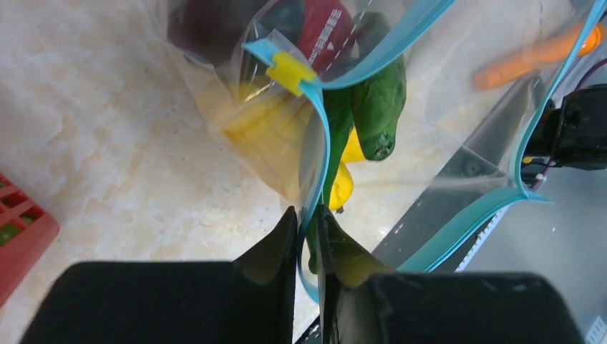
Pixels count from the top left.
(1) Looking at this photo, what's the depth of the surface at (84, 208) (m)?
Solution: Depth: 0.258 metres.
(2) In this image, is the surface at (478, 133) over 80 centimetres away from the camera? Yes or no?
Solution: no
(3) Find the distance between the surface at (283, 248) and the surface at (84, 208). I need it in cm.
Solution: approx 24.5 centimetres
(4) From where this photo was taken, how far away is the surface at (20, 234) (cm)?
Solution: Around 18.0 centimetres.
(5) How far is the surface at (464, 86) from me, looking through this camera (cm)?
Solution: Depth: 41.2 centimetres.
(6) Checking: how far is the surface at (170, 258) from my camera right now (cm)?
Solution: Roughly 28.8 centimetres from the viewpoint.
